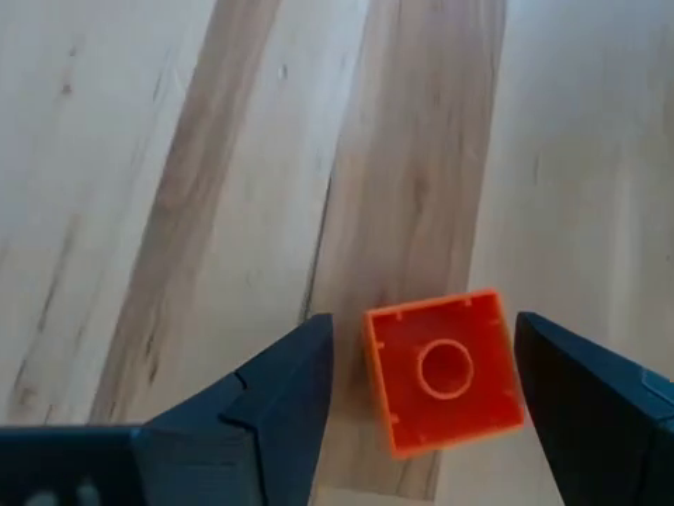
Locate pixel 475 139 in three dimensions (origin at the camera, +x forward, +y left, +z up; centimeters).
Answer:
(13.8, -4.3, 3.5)

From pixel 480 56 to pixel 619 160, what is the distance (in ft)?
0.19

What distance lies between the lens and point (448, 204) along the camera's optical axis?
13.3 cm

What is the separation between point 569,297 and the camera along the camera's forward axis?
130 millimetres

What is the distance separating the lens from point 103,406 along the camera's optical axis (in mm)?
119

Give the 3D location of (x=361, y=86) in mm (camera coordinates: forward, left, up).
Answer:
(139, -8, 51)

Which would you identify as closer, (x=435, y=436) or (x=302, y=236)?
(x=435, y=436)

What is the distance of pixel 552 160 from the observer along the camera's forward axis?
13.8 cm

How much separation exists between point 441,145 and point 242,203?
62 millimetres

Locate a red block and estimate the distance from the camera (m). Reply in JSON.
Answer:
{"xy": [441, 371], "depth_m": 0.103}

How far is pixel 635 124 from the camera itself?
0.14 meters

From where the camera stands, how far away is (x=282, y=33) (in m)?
0.14

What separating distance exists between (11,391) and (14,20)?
101mm

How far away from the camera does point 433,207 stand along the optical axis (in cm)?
13.3

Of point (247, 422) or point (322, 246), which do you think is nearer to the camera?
point (247, 422)

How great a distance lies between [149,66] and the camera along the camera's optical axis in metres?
0.14

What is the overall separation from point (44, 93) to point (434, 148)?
4.36 inches

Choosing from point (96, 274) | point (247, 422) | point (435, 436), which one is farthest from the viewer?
point (96, 274)
